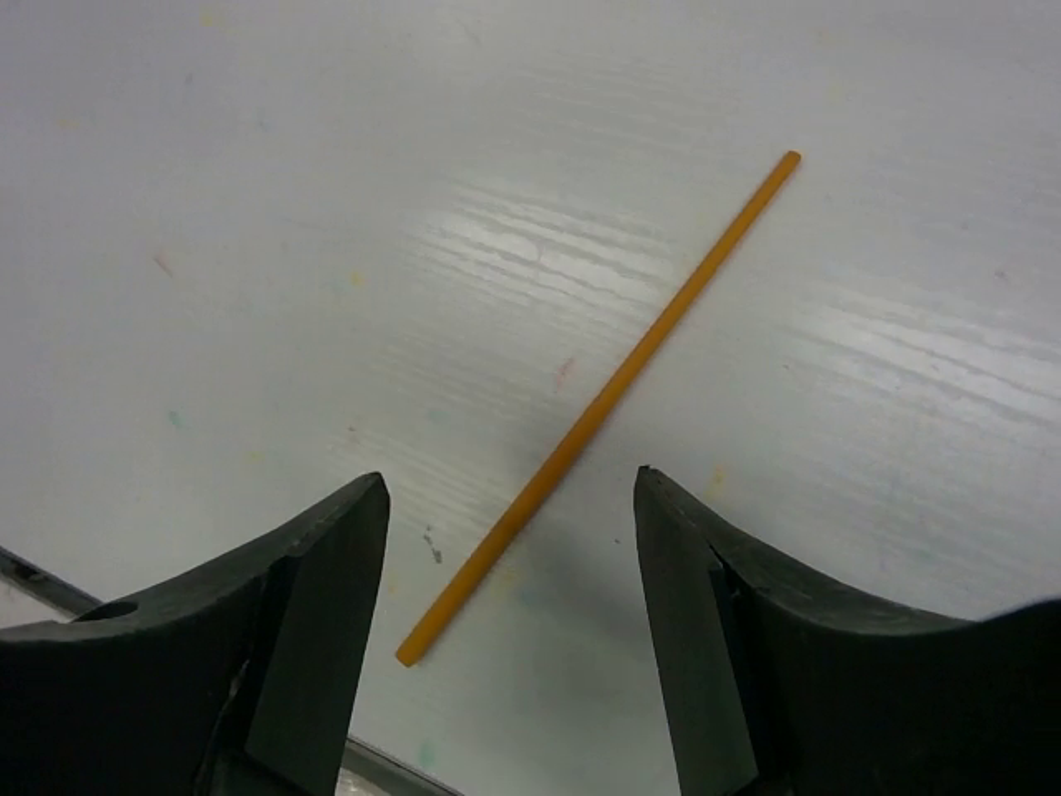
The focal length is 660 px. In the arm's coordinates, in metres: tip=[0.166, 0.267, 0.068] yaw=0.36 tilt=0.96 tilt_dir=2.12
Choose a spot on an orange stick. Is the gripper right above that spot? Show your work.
Orange stick: at (539, 488)
Going straight down, the gripper lands at: (558, 476)
Gap right in the picture: about -0.006 m
Gap up in the picture: about -0.003 m
Picture right, in the arm's axes = (cos(yaw), sin(yaw)) = (cos(0.36), sin(0.36)) = (0.936, 0.352)
Picture up, in the arm's axes = (-sin(yaw), cos(yaw)) = (-0.352, 0.936)
Move = gap right * picture right + gap up * picture up = -0.006 * (0.936, 0.352) + (-0.003) * (-0.352, 0.936) = (-0.005, -0.005) m
Target = tip + move = (0.166, 0.267) + (-0.005, -0.005) = (0.161, 0.262) m
Distance to move = sqrt((-0.005)^2 + (-0.005)^2) = 0.007 m
Lined up (within 0.02 m)? 0.007 < 0.02, so yes
